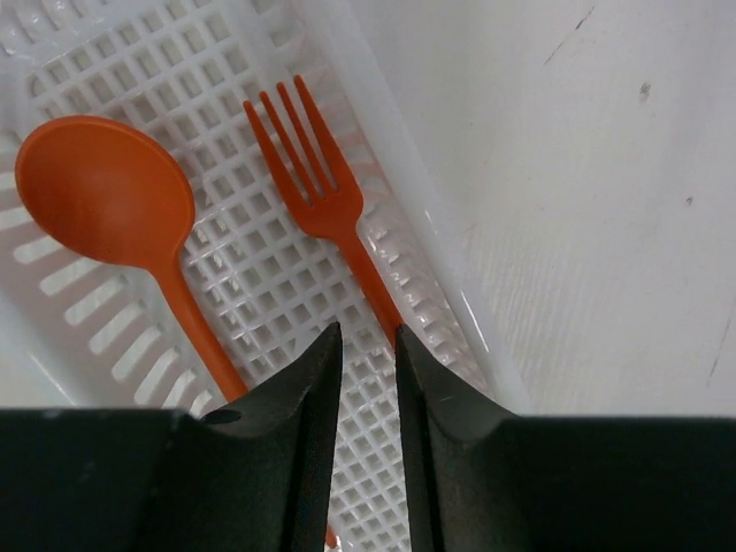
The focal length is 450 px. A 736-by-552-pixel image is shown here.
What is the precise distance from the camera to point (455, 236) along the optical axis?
0.509ft

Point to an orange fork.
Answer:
[332,211]

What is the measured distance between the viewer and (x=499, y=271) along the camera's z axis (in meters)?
0.16

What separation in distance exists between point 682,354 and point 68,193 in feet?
0.75

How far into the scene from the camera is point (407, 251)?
0.15 metres

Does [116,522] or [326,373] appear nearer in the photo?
[116,522]

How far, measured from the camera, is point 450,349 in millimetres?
165

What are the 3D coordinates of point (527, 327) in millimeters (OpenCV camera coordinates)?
(59, 18, 171)

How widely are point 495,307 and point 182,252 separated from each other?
0.11 meters

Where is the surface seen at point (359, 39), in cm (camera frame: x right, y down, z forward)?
(-0.4, -7.0, 13.1)

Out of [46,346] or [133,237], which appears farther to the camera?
[133,237]

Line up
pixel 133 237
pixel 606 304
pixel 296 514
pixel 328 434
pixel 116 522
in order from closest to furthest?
pixel 116 522 → pixel 296 514 → pixel 328 434 → pixel 133 237 → pixel 606 304

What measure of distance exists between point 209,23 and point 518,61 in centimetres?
9.3

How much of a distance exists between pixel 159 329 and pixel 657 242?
18.2cm

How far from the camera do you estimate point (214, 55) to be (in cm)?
12.6

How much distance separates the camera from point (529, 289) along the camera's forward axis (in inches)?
6.55

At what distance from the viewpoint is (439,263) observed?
15.6cm

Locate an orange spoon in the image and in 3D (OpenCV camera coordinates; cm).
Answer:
(102, 189), at (-7.1, -2.4, 11.8)

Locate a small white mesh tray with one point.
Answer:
[380,139]

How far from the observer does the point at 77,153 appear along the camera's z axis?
0.11 meters
